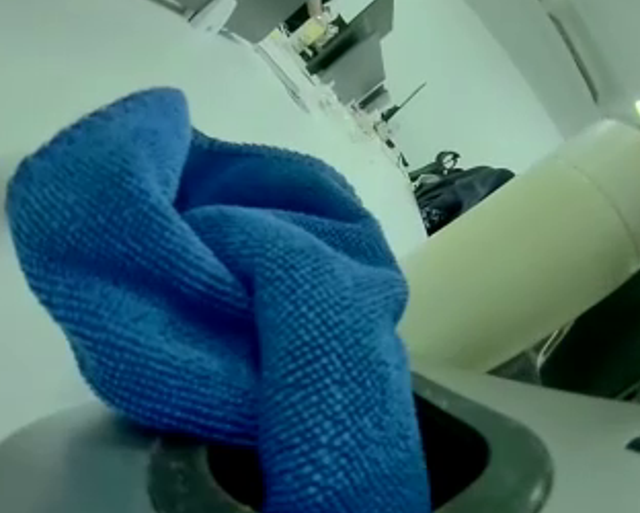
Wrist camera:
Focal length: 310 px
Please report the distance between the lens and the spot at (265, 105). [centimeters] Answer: Approximately 37 centimeters.
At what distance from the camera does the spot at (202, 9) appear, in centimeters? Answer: Roughly 28 centimeters.
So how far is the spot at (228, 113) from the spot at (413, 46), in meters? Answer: About 3.26 meters apart.
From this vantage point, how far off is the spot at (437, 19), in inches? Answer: The camera is 97 inches from the spot at (437, 19).
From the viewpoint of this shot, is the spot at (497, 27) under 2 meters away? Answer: Nope.
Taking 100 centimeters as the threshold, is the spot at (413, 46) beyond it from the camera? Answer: Yep.
